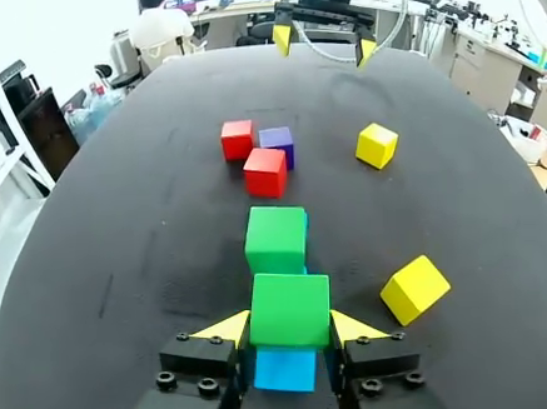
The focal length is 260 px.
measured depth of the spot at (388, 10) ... 1.75 meters.
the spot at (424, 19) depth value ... 1.65 meters.
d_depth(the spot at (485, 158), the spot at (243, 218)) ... 0.04 meters.
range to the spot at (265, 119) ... 0.32 meters.
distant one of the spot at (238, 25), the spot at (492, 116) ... The spot at (238, 25).
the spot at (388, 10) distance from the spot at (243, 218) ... 2.58 meters.
